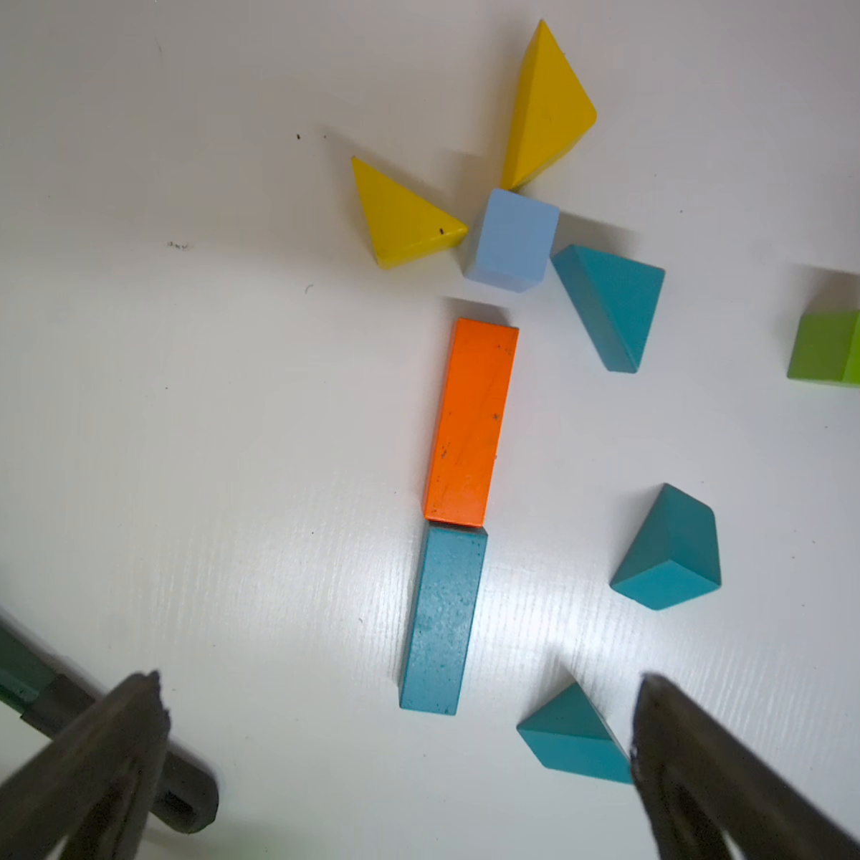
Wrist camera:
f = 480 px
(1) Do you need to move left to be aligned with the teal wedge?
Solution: No
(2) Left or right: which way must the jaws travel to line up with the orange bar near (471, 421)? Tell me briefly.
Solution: Hmm, right.
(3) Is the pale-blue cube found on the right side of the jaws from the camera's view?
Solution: Yes
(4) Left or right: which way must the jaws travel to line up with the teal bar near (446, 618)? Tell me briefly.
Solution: Right, that's it.
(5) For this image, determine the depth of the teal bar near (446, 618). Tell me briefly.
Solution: Roughly 23.4 cm.
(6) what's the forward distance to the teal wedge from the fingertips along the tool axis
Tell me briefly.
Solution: The teal wedge is 14.0 cm ahead.
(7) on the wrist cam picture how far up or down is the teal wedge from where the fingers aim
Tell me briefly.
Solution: Around 3.9 cm up, I think.
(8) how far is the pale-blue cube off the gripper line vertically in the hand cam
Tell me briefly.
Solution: Offset is 6.4 cm up.
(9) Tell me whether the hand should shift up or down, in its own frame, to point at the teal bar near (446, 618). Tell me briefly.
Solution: You'd move down.
